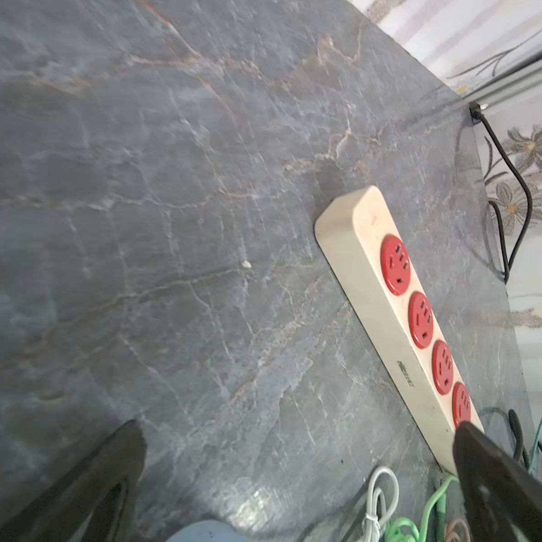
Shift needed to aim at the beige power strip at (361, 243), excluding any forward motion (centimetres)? Getting the TCP in line with the beige power strip at (361, 243) takes 3.4 centimeters to the right and 2.3 centimeters up.
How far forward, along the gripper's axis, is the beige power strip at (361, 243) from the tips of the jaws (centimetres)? In the gripper's forward direction, the gap from the tips to the beige power strip at (361, 243) measures 9.5 centimeters.
